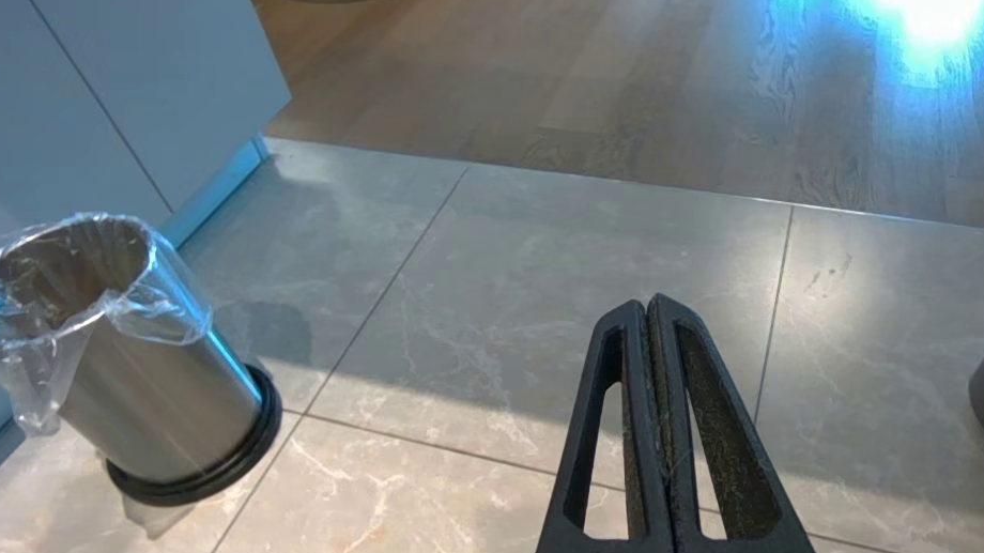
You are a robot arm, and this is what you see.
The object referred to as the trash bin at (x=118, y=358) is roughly 14.4 in long.
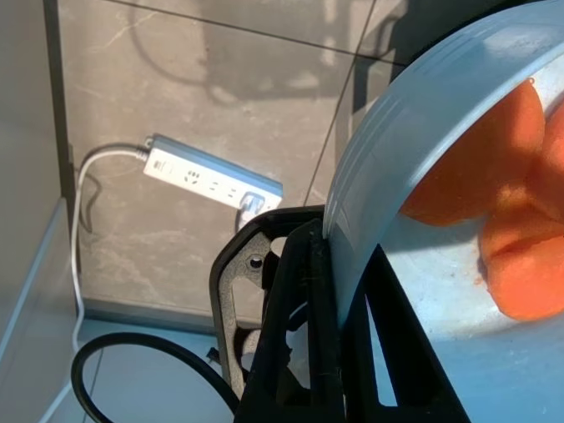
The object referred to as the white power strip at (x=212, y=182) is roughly 8.2 in long.
